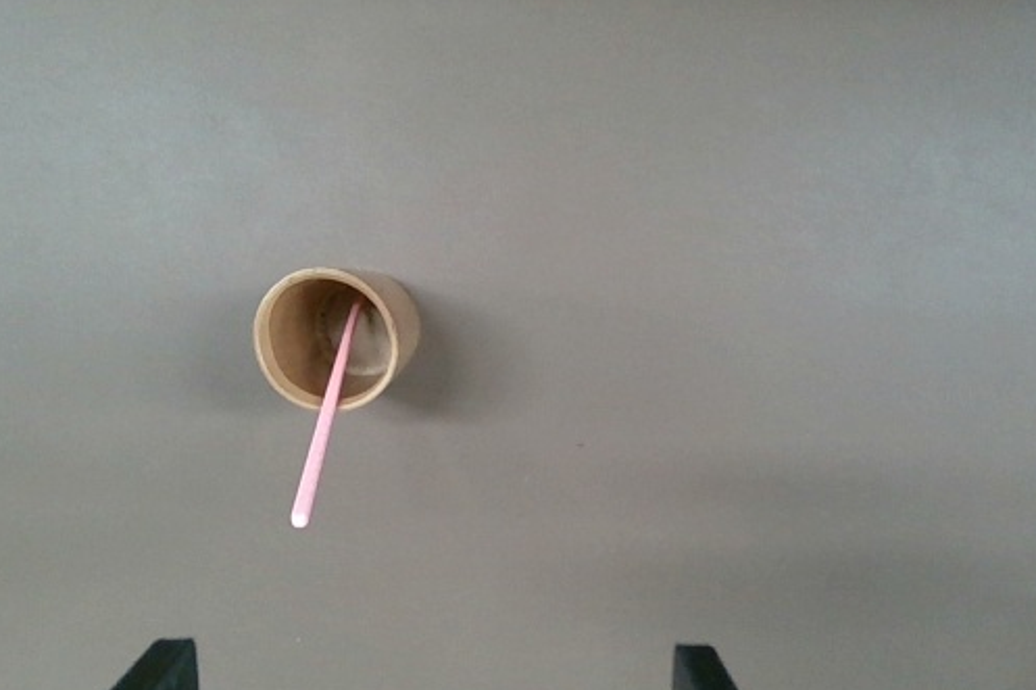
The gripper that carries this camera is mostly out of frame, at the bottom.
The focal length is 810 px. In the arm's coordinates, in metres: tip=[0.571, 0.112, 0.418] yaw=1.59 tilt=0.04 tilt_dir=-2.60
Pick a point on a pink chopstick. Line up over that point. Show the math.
Pink chopstick: pixel (313, 465)
Where the gripper would land: (488, 404)
Offset right in the picture: about -0.086 m
Offset up in the picture: about -0.009 m
Picture right, in the arm's axes = (cos(yaw), sin(yaw)) = (cos(1.59), sin(1.59)) = (-0.019, 1.000)
Picture up, in the arm's axes = (-sin(yaw), cos(yaw)) = (-1.000, -0.019)
Move = offset right * picture right + offset up * picture up = -0.086 * (-0.019, 1.000) + (-0.009) * (-1.000, -0.019) = (0.011, -0.086) m
New position = tip + move = (0.571, 0.112) + (0.011, -0.086) = (0.582, 0.026) m
Distance to move = sqrt(0.011^2 + (-0.086)^2) = 0.087 m
Lined up before moving (within 0.02 m)? 0.087 >= 0.02, so no
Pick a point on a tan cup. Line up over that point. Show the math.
Tan cup: pixel (305, 309)
Where the gripper would land: (488, 404)
Offset right in the picture: about -0.118 m
Offset up in the picture: about 0.070 m
Picture right, in the arm's axes = (cos(yaw), sin(yaw)) = (cos(1.59), sin(1.59)) = (-0.019, 1.000)
Picture up, in the arm's axes = (-sin(yaw), cos(yaw)) = (-1.000, -0.019)
Move = offset right * picture right + offset up * picture up = -0.118 * (-0.019, 1.000) + 0.070 * (-1.000, -0.019) = (-0.068, -0.119) m
New position = tip + move = (0.571, 0.112) + (-0.068, -0.119) = (0.503, -0.007) m
Distance to move = sqrt((-0.068)^2 + (-0.119)^2) = 0.137 m
Lined up before moving (within 0.02 m)? 0.137 >= 0.02, so no
